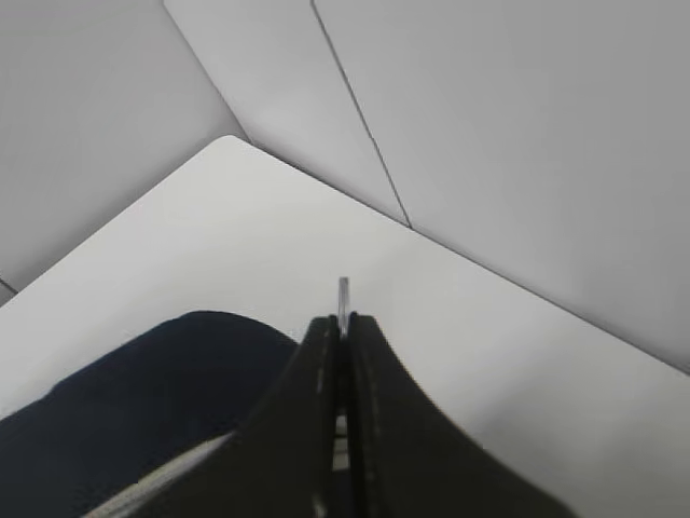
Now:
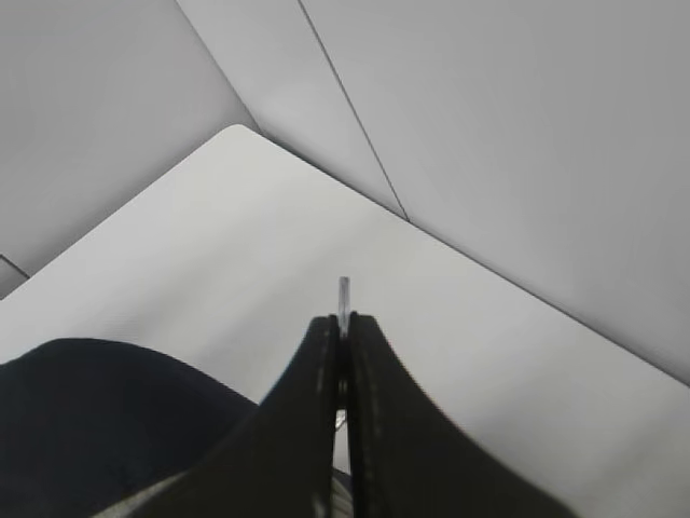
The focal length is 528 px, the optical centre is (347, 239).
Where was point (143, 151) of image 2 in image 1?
[134, 162]
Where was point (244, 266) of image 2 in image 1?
[248, 274]
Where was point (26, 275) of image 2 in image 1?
[14, 290]
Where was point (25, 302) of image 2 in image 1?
[17, 316]
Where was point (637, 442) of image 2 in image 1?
[644, 427]
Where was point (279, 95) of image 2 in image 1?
[277, 107]
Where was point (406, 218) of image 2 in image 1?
[409, 225]
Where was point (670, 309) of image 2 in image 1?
[672, 304]
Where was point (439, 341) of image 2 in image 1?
[450, 341]
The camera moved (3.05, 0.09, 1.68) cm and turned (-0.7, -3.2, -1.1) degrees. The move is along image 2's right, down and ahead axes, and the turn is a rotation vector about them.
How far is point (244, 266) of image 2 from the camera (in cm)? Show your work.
In image 1: (248, 274)
Lens distortion: small
With the camera's turn undone = (248, 274) rotated by (0.7, 3.2, 1.1) degrees = (278, 266)
Shift in x = 278 - 244 = 34 px
Pixels from centre = 278 - 347 = -69 px
Depth = (focal length * move right - pixels from centre * move ahead) / shift = (528 * 3.05 - (-69) * 1.68) / 34 = (1610.4 - (-115.92)) / 34 = 1726.32 / 34 = 50.8 cm
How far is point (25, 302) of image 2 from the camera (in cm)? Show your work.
In image 1: (17, 316)
Lens distortion: small
With the camera's turn undone = (17, 316) rotated by (0.7, 3.2, 1.1) degrees = (56, 301)
Shift in x = 56 - 25 = 31 px
Pixels from centre = 56 - 347 = -291 px
Depth = (focal length * move right - pixels from centre * move ahead) / shift = (528 * 3.05 - (-291) * 1.68) / 31 = (1610.4 - (-488.88)) / 31 = 2099.28 / 31 = 67.7 cm
